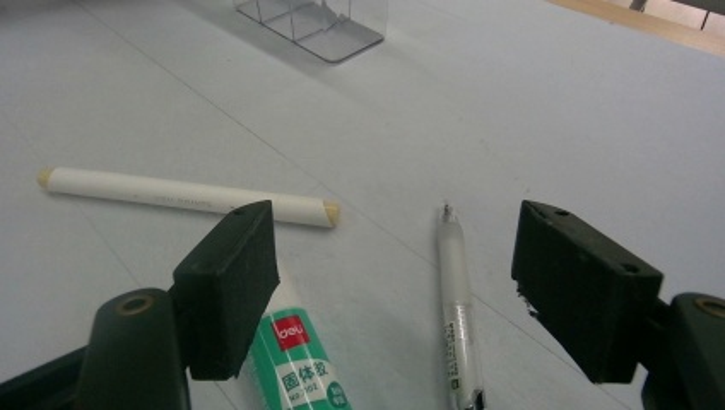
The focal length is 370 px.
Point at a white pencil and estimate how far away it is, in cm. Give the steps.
Position in the image: (183, 197)
Opposite edges: (38, 177), (338, 215)
Span in pixels = √((338 - 38)² + (215 - 177)²) = 302 px
True span ≈ 14.7 cm
Depth = focal length × true span / span in pixels = 370 × 14.7 / 302 = 18.0 cm
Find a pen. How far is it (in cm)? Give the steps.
Position in the image: (457, 289)
Opposite edges: (442, 309), (473, 305)
Span in pixels = √((473 - 442)² + (309 - 305)²) = 31 px
True span ≈ 1.2 cm
Depth = focal length × true span / span in pixels = 370 × 1.2 / 31 = 14.3 cm
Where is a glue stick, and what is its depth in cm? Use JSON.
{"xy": [301, 359], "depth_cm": 11.4}
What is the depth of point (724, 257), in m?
0.17
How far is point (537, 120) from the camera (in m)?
0.23
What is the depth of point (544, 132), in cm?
22.3
